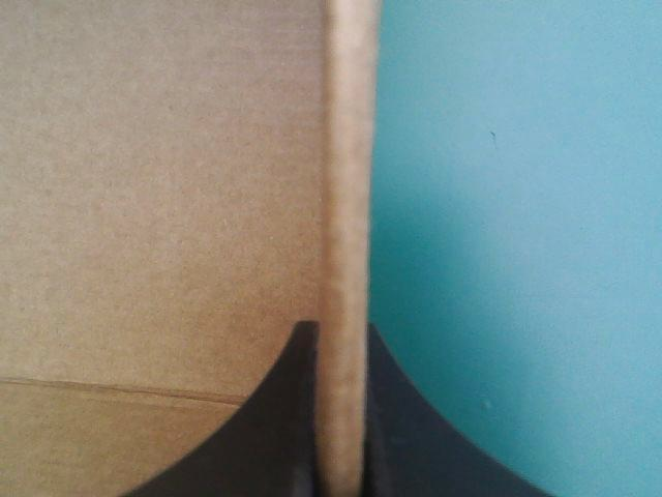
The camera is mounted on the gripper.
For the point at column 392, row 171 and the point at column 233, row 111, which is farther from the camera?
the point at column 392, row 171
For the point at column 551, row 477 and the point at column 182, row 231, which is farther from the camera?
the point at column 551, row 477
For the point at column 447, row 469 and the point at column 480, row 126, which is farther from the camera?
the point at column 480, row 126
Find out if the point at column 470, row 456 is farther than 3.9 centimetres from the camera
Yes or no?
yes
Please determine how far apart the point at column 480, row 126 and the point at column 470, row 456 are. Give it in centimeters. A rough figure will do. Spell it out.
thirty centimetres
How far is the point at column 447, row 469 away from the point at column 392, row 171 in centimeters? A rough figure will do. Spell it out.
thirty centimetres
